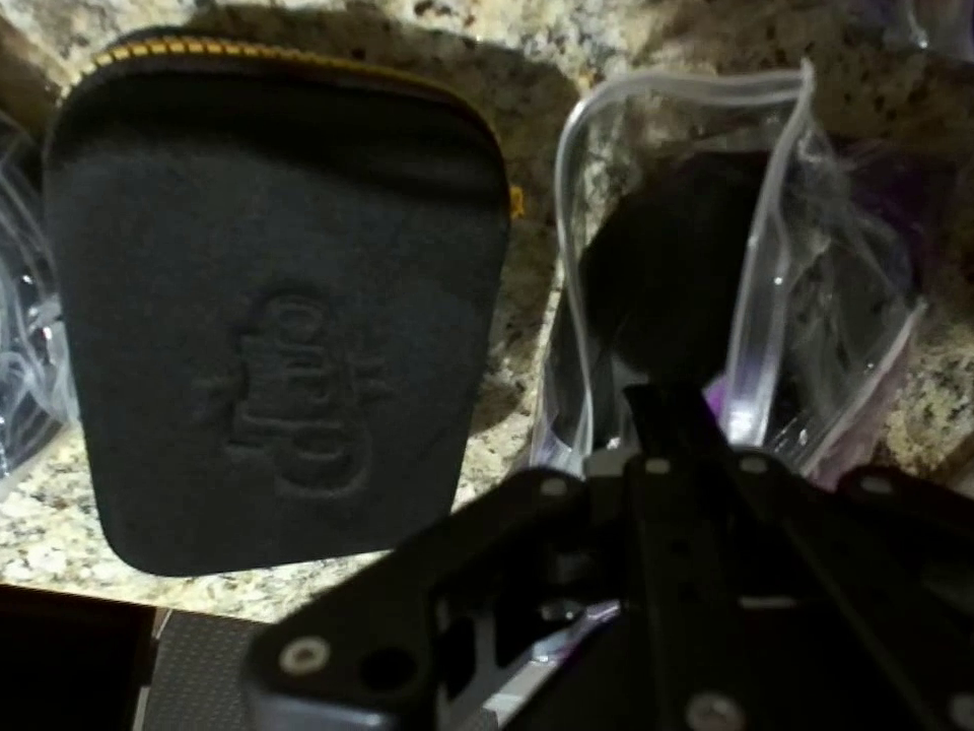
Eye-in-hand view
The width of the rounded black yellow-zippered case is 8.9 cm.
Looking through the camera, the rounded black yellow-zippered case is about 14.8 cm away.
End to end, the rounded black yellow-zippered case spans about 13.1 cm.
